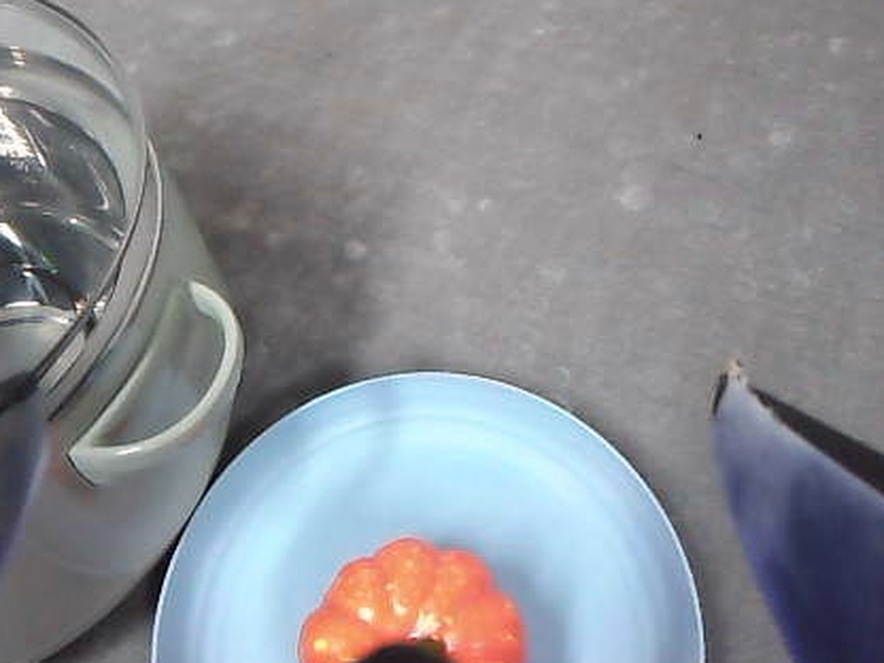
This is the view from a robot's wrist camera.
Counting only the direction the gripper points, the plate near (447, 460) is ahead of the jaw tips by 23 centimeters.
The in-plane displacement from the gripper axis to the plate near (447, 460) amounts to 3 centimeters right and 17 centimeters down.
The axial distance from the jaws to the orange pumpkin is 14 centimeters.
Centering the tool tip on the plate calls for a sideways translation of 3 centimeters right.
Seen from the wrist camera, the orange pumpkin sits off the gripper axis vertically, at 16 centimeters down.
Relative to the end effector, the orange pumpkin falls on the right.
